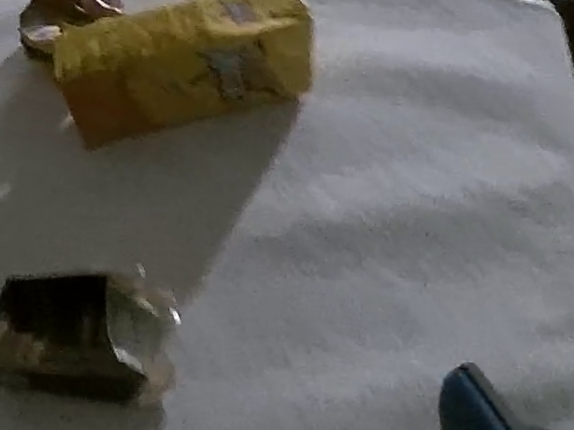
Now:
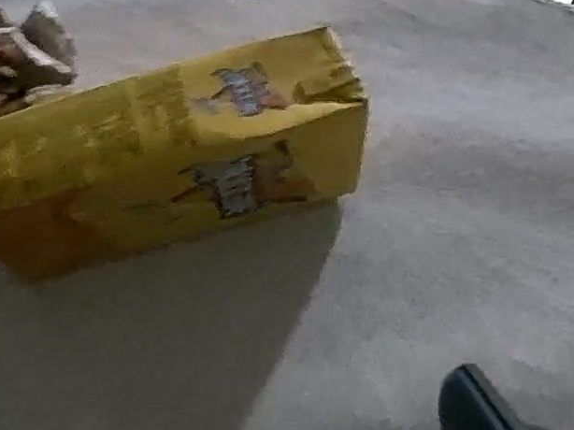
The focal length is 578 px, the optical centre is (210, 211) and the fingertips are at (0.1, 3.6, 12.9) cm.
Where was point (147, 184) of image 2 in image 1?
[177, 67]
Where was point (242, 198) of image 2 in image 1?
[235, 85]
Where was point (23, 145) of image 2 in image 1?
[102, 37]
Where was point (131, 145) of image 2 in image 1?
[170, 36]
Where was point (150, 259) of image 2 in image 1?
[172, 132]
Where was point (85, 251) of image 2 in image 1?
[130, 123]
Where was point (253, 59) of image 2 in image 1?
out of view
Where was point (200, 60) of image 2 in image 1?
out of view
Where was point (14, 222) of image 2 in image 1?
[92, 87]
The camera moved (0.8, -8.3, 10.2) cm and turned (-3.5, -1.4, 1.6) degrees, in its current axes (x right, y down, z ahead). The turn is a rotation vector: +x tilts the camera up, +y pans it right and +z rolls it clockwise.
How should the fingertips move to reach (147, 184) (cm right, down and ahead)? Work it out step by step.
In image 1: (177, 67)
Lens distortion: small
Without the rotation = (177, 67) rotated by (3.5, 1.4, -1.6) degrees = (186, 30)
Shift in y = 30 - 184 = -154 px
Pixels from centre = 30 - 211 = -181 px
Depth = (focal length · move down - pixels from centre · move ahead) / shift = (578 · (-8.3) - (-181) · 10.2) / (-154) = (-4797.4 - (-1846.2)) / (-154) = -2951.2 / (-154) = 19.2 cm
Right of the camera = (x - centre x) · depth / focal length = (147 - 210) · 19.2 / 578 = -2.1 cm
Down from the camera = (y - centre y) · depth / focal length = (184 - 211) · 19.2 / 578 = -0.9 cm
From the fingertips = (right, down, depth) - fingertips = (-2.1, -0.9, 19.2) - (0.1, 3.6, 12.9) = (-2.2, -4.5, 6.3) cm
Would closing now pinch that exact spot? no
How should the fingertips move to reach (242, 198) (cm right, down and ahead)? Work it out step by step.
In image 1: (235, 85)
Lens distortion: small
Without the rotation = (235, 85) rotated by (3.5, 1.4, -1.6) degrees = (246, 46)
Shift in y = 46 - 198 = -152 px
Pixels from centre = 46 - 211 = -165 px
Depth = (focal length · move down - pixels from centre · move ahead) / shift = (578 · (-8.3) - (-165) · 10.2) / (-152) = (-4797.4 - (-1683)) / (-152) = -3114.4 / (-152) = 20.5 cm
Right of the camera = (x - centre x) · depth / focal length = (242 - 210) · 20.5 / 578 = 1.1 cm
Down from the camera = (y - centre y) · depth / focal length = (198 - 211) · 20.5 / 578 = -0.5 cm
From the fingertips = (right, down, depth) - fingertips = (1.1, -0.5, 20.5) - (0.1, 3.6, 12.9) = (1.0, -4.1, 7.6) cm
Would closing now pinch that exact spot? no
